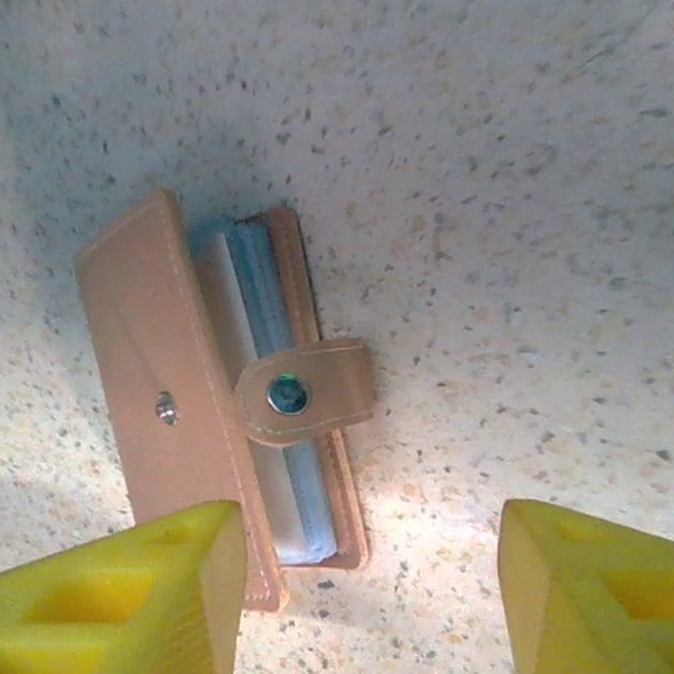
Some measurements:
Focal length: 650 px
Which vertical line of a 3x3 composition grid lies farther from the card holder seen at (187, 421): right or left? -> Right
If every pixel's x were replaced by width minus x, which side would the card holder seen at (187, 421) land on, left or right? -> Right
